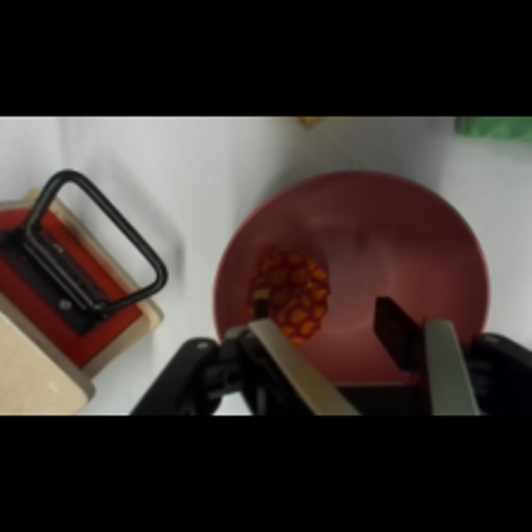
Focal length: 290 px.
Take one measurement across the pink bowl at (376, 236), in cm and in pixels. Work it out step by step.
Real size ~ 16.6 cm
Opposite edges: (240, 228), (482, 327)
Apparent size = sqrt((482 - 240)**2 + (327 - 228)**2) = 261 px
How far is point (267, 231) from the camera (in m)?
0.202
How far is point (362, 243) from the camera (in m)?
0.226
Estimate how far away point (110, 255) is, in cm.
25.1
